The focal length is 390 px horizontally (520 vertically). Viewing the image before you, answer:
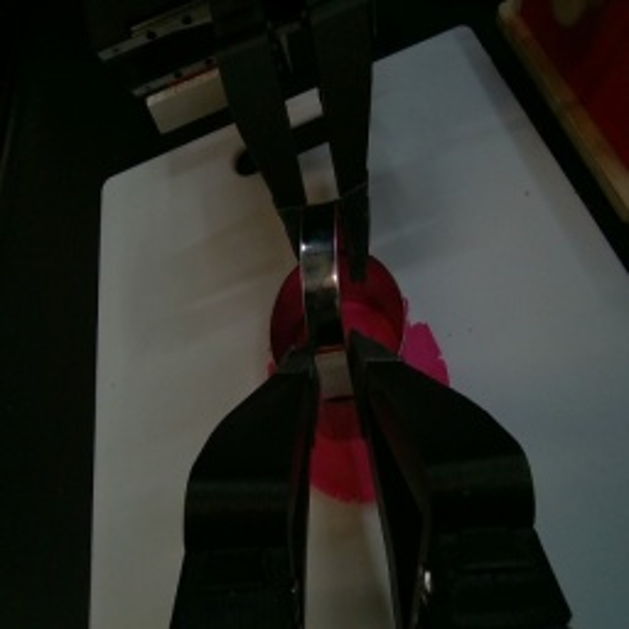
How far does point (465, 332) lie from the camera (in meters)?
0.197

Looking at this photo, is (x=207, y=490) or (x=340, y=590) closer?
(x=207, y=490)

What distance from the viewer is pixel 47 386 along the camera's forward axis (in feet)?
0.759

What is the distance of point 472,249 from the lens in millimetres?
215

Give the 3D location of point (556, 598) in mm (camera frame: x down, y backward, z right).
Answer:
(35, -63, 40)

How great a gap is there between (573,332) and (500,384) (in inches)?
1.67

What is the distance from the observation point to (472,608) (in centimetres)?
6.2

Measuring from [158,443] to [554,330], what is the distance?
208mm

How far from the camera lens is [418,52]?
0.288 m

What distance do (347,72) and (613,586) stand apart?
0.592ft

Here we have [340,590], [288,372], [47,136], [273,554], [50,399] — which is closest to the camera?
[273,554]

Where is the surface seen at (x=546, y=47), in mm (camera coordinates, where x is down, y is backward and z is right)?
(-125, -237, 146)

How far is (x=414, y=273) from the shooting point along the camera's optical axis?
0.709ft

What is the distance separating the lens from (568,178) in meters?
0.222

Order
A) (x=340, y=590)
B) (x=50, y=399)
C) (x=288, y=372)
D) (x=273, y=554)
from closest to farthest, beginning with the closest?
1. (x=273, y=554)
2. (x=288, y=372)
3. (x=340, y=590)
4. (x=50, y=399)

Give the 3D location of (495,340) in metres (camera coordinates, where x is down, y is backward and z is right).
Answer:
(0.010, -0.193, 0.092)

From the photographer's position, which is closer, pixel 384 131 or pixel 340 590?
pixel 340 590

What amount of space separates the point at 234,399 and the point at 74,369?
10.7cm

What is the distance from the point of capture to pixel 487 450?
7.4 centimetres

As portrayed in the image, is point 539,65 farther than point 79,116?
No

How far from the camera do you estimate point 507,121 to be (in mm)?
247

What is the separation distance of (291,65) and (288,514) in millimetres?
299

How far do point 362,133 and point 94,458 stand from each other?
7.35 inches
